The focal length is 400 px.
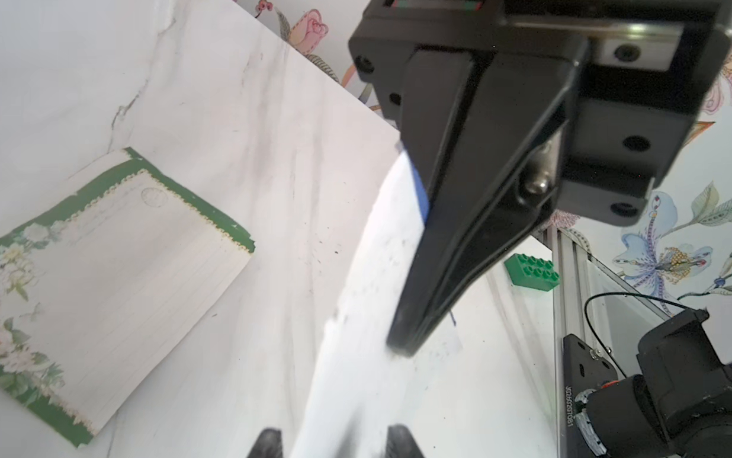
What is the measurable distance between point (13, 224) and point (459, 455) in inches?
13.86

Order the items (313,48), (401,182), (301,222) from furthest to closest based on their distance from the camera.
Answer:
(313,48) > (301,222) > (401,182)

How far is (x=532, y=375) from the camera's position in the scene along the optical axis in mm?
418

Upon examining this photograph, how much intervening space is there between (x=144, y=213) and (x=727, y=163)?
2.207 feet

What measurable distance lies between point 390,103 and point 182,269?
0.213 metres

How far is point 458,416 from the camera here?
34.0 centimetres

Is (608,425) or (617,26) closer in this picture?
(617,26)

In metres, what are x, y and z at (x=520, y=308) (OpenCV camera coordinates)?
(0.175, 0.085, 0.475)

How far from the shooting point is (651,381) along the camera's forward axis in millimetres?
352

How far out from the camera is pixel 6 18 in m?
0.334

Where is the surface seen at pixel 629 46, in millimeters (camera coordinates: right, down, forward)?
(65, -42, 103)

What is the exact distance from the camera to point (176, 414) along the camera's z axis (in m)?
0.231

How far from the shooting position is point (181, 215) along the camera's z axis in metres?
0.306

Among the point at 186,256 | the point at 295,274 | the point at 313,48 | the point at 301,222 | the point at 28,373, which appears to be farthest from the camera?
the point at 313,48

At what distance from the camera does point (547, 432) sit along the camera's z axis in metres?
0.383

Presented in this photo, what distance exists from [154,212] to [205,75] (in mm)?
200

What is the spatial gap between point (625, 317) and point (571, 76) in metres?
0.600

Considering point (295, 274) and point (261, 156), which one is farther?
point (261, 156)

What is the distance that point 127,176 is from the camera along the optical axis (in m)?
0.300

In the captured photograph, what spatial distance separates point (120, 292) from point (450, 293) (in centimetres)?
23.7

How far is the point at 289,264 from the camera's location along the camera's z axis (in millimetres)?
340

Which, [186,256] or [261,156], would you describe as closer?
[186,256]

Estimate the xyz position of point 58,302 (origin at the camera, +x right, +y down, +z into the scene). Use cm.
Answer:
(-18.7, 4.2, 22.8)
